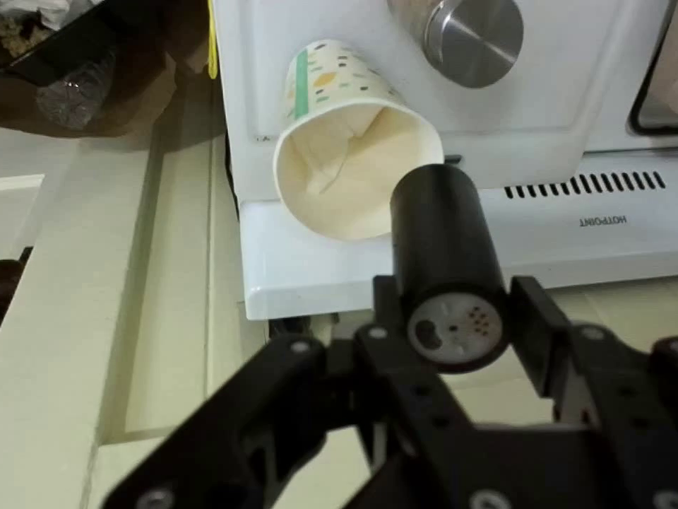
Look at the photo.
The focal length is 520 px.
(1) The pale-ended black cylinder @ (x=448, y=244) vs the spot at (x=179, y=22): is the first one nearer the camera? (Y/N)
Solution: Y
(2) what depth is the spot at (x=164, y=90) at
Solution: Approximately 22.3 inches.
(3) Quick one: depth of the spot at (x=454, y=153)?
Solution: Roughly 15.9 inches from the viewpoint.
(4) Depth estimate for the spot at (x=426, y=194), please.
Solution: About 7.6 inches.
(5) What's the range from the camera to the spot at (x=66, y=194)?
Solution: I'd estimate 21.7 inches.
